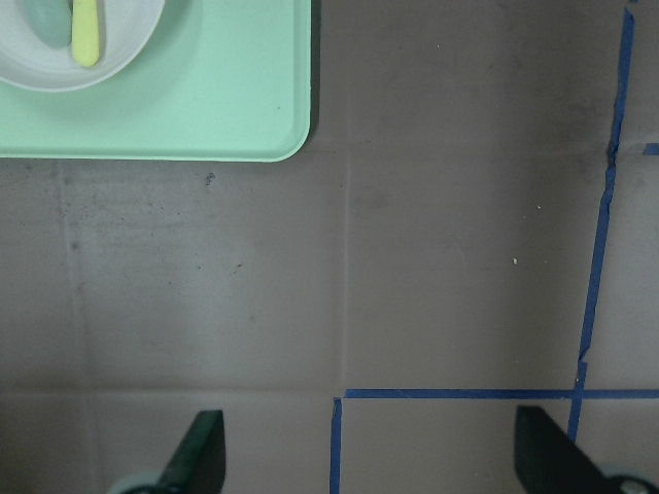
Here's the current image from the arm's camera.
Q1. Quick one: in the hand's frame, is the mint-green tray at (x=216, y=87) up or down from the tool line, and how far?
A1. up by 0.166 m

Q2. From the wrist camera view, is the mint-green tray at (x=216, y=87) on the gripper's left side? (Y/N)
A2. Y

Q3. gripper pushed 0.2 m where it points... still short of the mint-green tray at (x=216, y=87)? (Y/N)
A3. Y

